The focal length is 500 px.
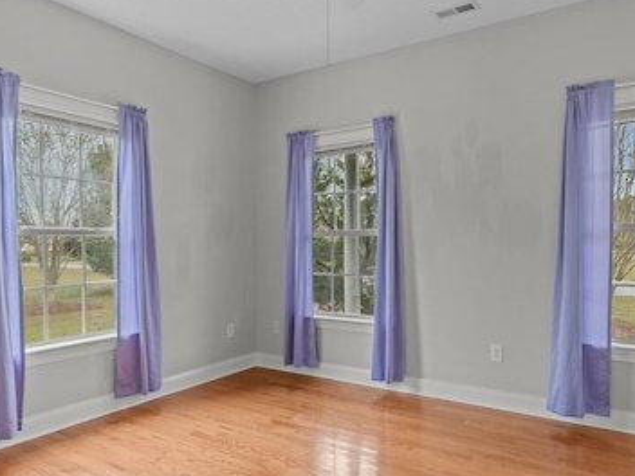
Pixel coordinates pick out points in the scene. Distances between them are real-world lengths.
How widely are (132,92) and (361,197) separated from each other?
6.74 ft

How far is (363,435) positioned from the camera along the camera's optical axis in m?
3.13

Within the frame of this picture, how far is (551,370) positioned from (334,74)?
3045 millimetres

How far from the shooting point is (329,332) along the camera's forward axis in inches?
179

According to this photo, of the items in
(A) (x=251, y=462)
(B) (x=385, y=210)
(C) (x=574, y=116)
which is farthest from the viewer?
(B) (x=385, y=210)

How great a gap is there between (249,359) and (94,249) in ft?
6.27

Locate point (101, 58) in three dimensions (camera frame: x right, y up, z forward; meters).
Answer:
(-1.56, 1.30, 3.74)

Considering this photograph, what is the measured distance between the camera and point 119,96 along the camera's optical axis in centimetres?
386

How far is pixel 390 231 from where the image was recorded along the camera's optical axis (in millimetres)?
4007

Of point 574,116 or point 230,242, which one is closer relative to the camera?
point 574,116

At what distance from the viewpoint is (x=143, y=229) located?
3.83 m

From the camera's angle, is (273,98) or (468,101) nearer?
(468,101)

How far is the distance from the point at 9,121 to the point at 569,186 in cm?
353

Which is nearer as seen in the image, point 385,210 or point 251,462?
point 251,462

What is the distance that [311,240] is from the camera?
459 centimetres

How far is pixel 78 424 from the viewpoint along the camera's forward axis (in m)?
3.45

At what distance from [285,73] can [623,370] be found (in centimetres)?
373

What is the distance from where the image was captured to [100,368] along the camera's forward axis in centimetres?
367

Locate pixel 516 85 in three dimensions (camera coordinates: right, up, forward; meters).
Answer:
(1.45, 1.10, 3.58)

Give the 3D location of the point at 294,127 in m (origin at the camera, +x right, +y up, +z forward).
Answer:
(-0.20, 1.05, 4.80)

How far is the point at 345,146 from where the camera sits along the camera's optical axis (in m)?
4.52

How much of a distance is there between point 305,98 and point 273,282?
1.79 metres

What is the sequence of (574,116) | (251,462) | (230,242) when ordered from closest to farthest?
(251,462)
(574,116)
(230,242)
